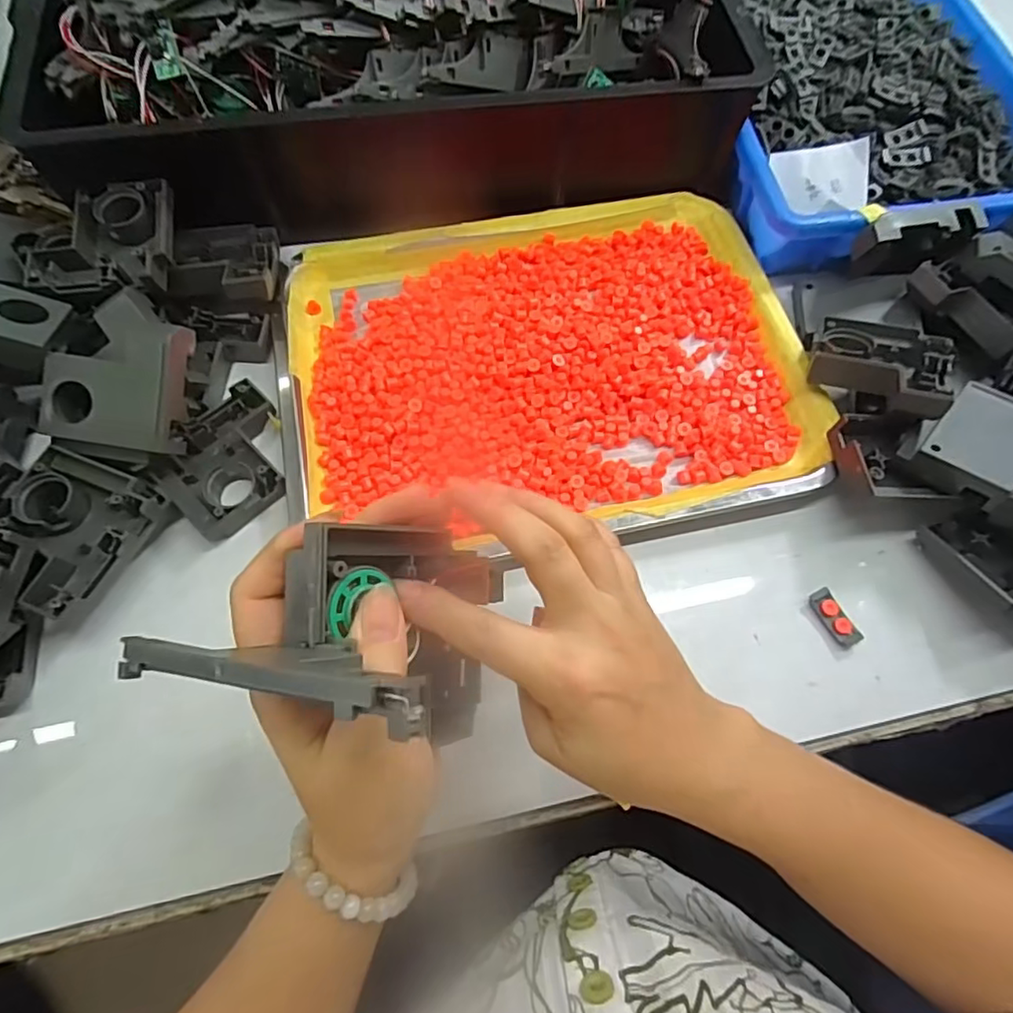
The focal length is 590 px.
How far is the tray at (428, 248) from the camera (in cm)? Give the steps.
Endpoints: (294, 408), (798, 334)
Real size ≈ 34.8 cm
Apparent size = √((798 − 294)² + (408 − 334)²) = 509 px
Depth = focal length × real size / apparent size = 590 × 34.8 / 509 = 40.3 cm
